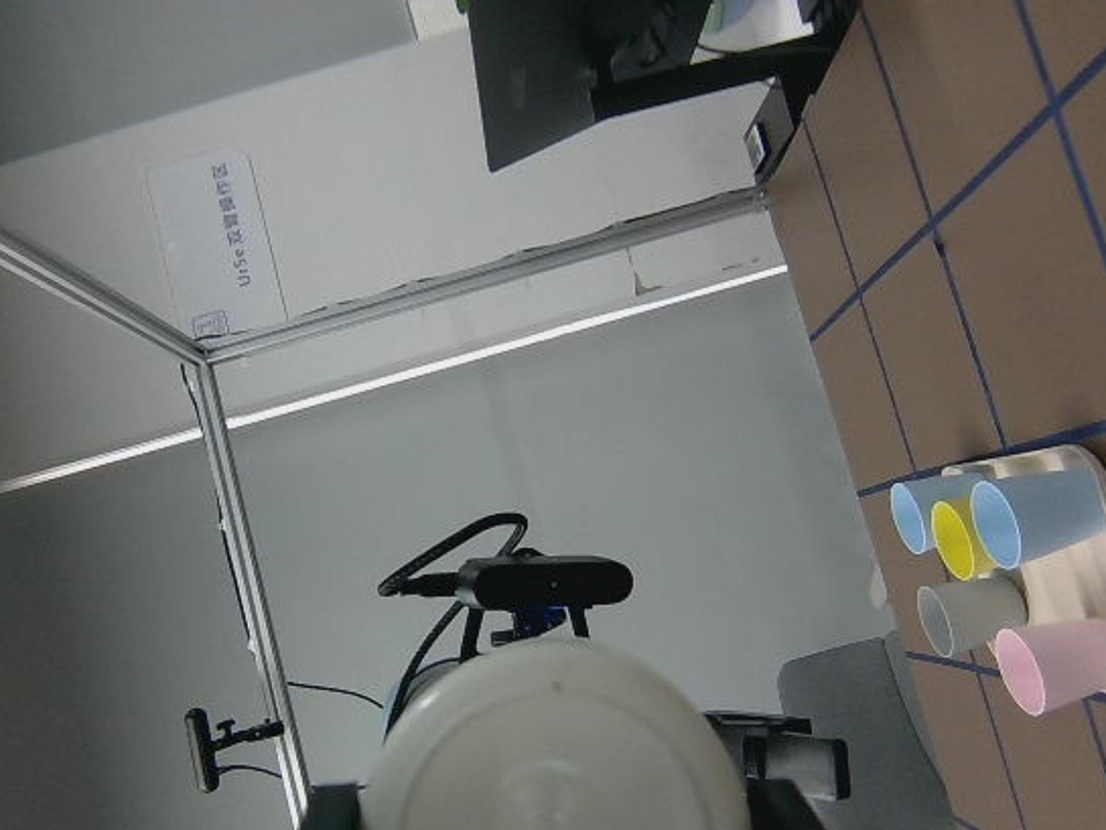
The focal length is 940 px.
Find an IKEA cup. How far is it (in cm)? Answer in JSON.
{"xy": [1054, 664], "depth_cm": 78.4}
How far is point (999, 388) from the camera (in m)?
0.896
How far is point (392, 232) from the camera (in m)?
2.734
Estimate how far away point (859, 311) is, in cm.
118.8
